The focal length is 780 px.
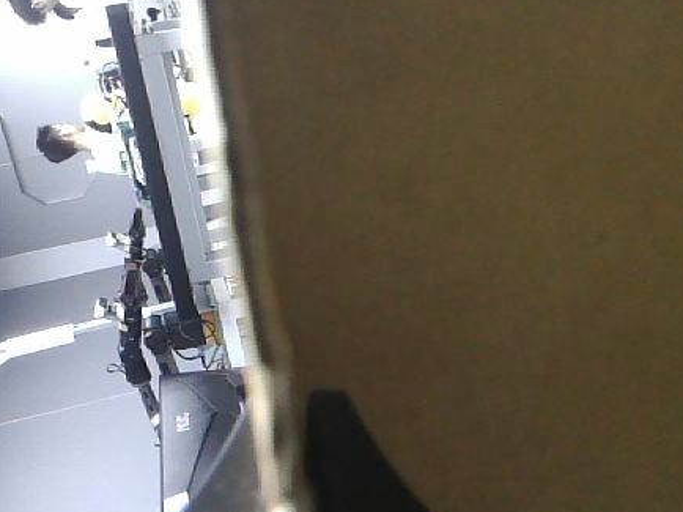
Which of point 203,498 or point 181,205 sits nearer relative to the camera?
point 203,498

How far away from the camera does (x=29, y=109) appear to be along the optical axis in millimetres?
5132

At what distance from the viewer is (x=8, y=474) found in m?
3.719

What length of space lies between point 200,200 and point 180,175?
0.091 m

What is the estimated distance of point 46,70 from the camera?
16.728 ft

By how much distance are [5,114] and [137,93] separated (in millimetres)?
3678

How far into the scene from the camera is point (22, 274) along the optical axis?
5287mm

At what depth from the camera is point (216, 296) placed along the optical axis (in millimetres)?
2214

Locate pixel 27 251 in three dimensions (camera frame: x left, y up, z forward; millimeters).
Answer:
(2177, 33, 5296)

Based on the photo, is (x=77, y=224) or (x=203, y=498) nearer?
(x=203, y=498)

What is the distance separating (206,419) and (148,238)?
131.2 centimetres

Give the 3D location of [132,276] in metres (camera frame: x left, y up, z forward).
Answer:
(0.634, -0.062, 2.335)

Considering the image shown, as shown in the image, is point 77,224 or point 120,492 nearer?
point 120,492

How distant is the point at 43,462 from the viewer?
377.9 centimetres

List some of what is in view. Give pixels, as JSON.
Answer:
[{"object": "board", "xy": [507, 222]}]

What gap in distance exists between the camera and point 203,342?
2.233 meters

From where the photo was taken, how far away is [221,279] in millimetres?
2204

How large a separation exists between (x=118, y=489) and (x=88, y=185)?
246.0 centimetres
